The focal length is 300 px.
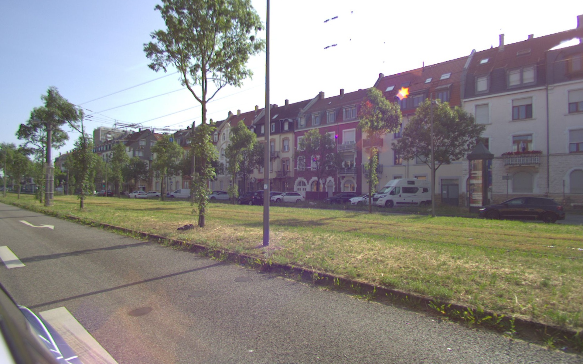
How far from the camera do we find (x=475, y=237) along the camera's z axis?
27.5ft

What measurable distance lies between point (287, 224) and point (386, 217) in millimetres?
5991

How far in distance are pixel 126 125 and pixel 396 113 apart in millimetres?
22486

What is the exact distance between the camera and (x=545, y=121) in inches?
1114

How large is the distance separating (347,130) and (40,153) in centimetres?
3423

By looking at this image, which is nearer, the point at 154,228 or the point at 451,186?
the point at 154,228

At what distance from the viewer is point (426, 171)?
3523 centimetres

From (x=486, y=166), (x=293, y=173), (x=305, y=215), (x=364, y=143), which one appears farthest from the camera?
(x=293, y=173)

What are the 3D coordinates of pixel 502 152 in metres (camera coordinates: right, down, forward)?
(21.22, -2.71, 29.80)

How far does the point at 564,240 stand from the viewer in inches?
309

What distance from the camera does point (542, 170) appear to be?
28334mm

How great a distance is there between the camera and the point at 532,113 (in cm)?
2898

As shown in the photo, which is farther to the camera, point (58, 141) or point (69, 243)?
point (58, 141)

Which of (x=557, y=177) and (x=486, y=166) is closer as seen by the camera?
(x=486, y=166)

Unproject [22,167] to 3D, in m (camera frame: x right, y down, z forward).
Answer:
(-31.06, -1.54, 35.57)

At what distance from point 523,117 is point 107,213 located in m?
35.8

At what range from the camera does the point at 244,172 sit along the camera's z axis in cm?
4350

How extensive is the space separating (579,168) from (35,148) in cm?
4739

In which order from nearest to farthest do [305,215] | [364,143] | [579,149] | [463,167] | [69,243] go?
[69,243] → [305,215] → [579,149] → [463,167] → [364,143]

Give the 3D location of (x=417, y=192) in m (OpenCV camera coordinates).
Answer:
(11.82, 1.03, 27.55)

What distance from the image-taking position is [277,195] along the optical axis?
117 ft

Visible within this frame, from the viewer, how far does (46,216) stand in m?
15.7

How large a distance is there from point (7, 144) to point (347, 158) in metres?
49.8
